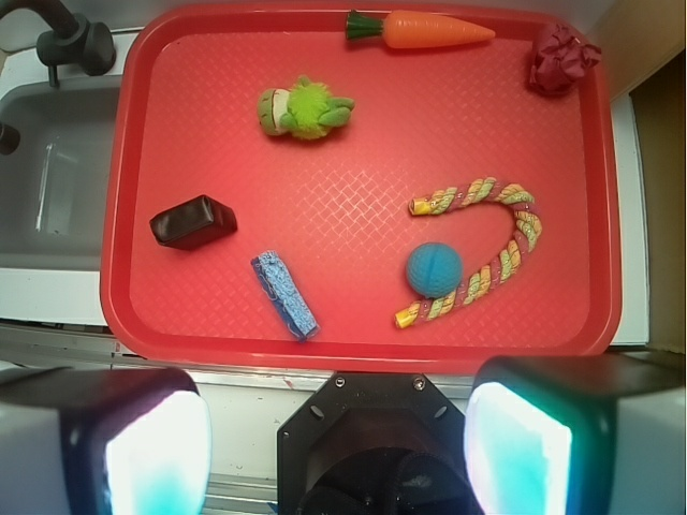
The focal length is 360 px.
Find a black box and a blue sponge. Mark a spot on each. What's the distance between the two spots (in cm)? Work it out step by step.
Black box: pixel (194, 222), depth ≈ 25.5 cm
Blue sponge: pixel (284, 295), depth ≈ 26.4 cm
Gap across the image ≈ 8.4 cm
Depth gap = 26.4 - 25.5 = 0.9 cm
Straight-line distance = √(gap across the image² + depth gap²) = √(8.4² + 0.9²) = 8.4 cm
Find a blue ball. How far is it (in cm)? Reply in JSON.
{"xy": [435, 269], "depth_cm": 26.1}
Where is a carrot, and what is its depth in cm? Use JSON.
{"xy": [424, 28], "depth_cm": 28.8}
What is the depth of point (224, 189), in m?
0.30
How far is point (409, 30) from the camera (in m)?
0.29
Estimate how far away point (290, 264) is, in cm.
29.4
